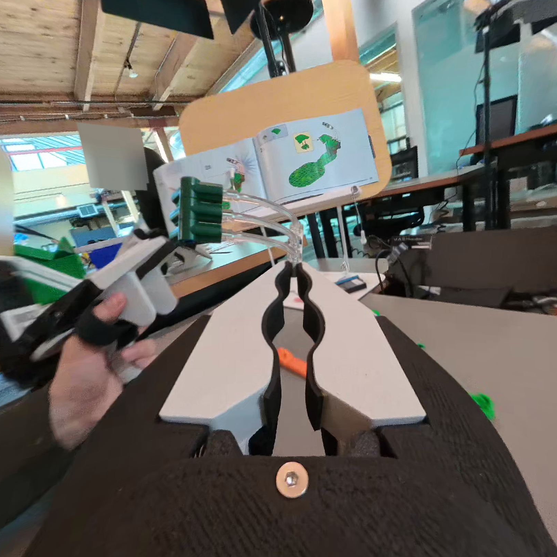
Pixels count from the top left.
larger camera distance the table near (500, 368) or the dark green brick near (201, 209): The table.
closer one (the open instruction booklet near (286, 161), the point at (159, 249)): The point at (159, 249).
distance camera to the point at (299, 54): 4.19m.
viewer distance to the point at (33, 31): 3.62m.
